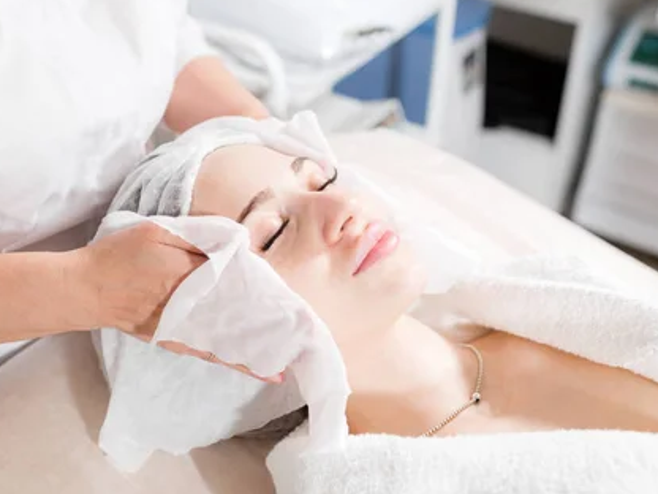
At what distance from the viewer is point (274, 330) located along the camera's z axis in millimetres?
819

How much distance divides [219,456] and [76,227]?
348 millimetres

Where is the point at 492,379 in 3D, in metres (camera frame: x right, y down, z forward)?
(0.20, 0.16, 1.02)

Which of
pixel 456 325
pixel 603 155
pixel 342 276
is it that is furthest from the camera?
pixel 603 155

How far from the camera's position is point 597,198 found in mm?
2178

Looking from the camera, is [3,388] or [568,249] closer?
[3,388]

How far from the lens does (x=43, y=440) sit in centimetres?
93

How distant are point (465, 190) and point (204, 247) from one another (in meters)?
0.63

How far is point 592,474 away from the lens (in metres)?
0.81

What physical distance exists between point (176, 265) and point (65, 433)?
30cm

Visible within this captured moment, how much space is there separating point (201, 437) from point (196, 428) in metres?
0.02

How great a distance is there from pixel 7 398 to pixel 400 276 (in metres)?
0.49

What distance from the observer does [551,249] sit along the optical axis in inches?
48.1

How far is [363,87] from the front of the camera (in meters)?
2.05

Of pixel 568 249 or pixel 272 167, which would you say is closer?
pixel 272 167

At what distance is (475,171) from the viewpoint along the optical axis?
4.53ft

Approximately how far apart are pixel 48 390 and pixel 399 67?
128cm

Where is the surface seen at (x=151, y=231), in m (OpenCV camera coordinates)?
(-0.17, -0.01, 0.79)

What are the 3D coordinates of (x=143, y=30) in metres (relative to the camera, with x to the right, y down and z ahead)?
(-0.22, -0.25, 0.94)

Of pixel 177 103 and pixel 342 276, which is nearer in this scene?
pixel 342 276

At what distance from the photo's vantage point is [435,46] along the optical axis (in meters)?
1.79

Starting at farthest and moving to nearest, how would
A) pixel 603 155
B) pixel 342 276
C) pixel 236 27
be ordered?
pixel 603 155 → pixel 236 27 → pixel 342 276

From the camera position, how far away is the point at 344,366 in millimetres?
846
